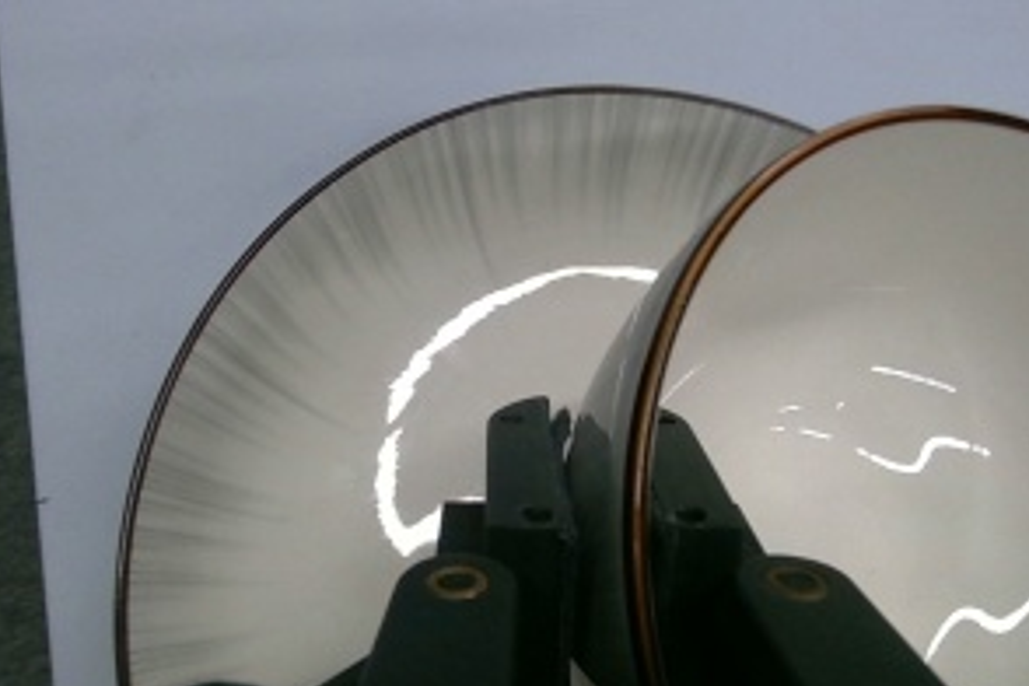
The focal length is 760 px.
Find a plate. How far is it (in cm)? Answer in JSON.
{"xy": [341, 351], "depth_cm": 14.2}
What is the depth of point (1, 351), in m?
0.731
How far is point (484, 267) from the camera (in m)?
0.155
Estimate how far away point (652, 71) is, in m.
0.193
